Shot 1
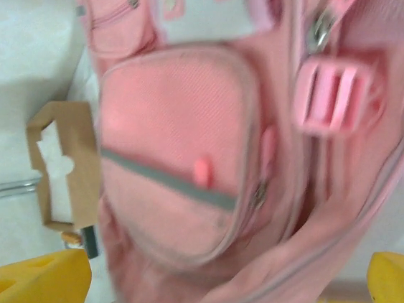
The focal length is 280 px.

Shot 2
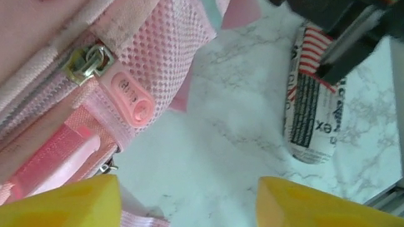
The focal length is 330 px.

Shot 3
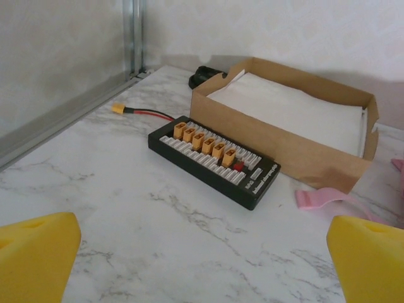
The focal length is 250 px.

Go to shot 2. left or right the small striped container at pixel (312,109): right
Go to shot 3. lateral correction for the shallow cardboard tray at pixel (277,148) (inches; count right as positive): 3.3
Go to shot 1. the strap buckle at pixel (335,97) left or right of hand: right
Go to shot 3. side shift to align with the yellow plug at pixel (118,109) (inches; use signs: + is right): -4.9
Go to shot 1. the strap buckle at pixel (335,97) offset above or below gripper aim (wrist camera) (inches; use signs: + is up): 1.6
